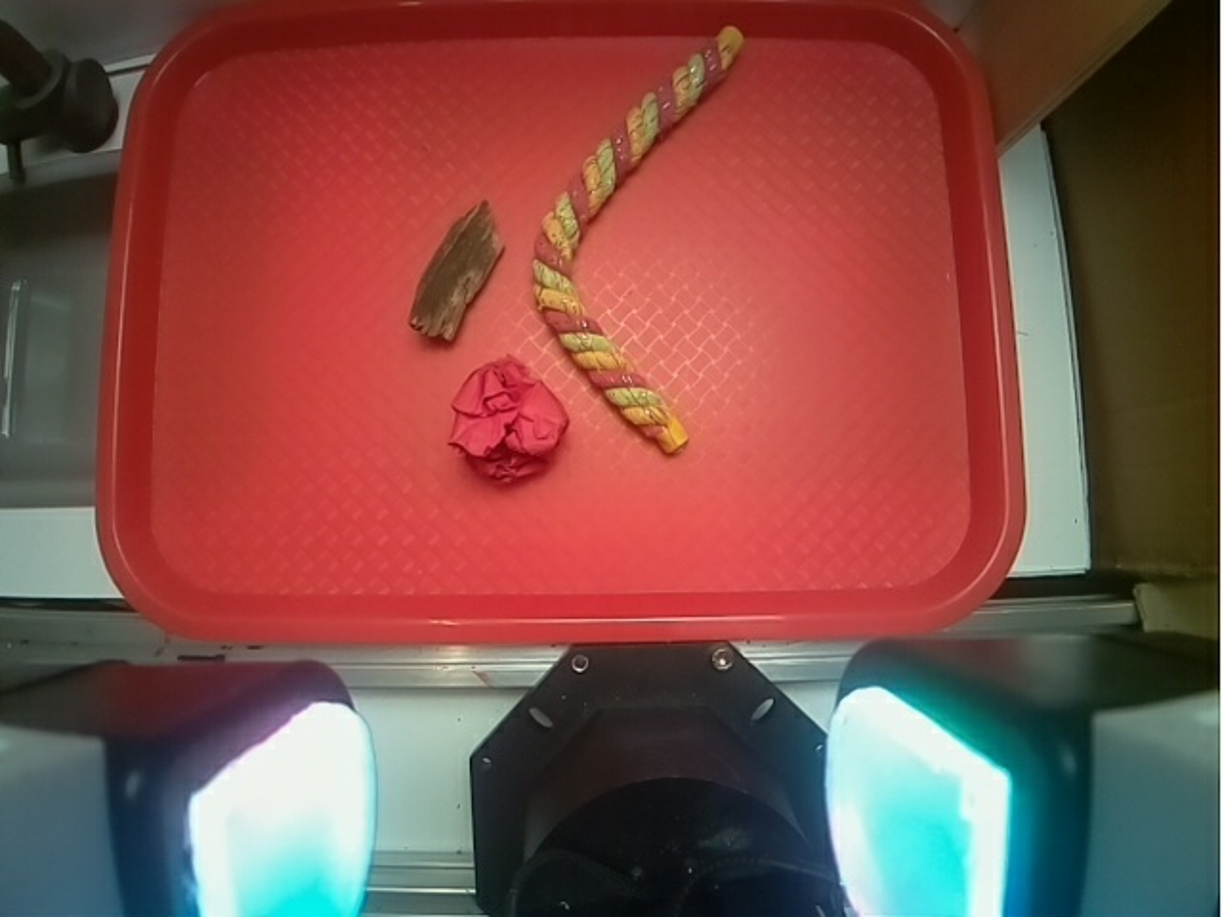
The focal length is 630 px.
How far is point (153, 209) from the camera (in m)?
0.284
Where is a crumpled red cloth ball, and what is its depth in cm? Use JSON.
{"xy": [510, 423], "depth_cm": 24.5}
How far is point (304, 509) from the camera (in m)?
0.280
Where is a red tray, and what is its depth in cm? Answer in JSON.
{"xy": [575, 608], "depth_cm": 26.9}
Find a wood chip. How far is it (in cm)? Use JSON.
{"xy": [461, 274], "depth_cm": 27.9}
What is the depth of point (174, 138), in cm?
29.0
